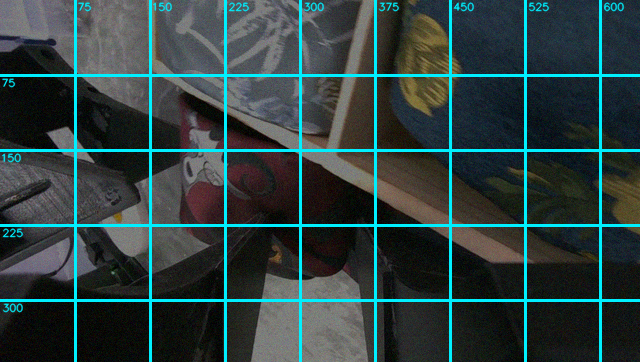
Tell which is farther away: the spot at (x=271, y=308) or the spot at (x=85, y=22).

It would be the spot at (x=85, y=22).

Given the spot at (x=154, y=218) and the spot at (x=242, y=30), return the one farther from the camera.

The spot at (x=154, y=218) sits farther back.

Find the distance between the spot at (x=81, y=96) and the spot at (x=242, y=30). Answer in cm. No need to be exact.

I'd say 16 centimetres.

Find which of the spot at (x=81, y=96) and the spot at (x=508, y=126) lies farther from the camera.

I'd go with the spot at (x=81, y=96).

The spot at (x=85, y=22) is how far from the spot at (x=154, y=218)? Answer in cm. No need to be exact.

roughly 19 centimetres

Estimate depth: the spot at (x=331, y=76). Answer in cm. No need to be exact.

It's roughly 10 centimetres from the lens.

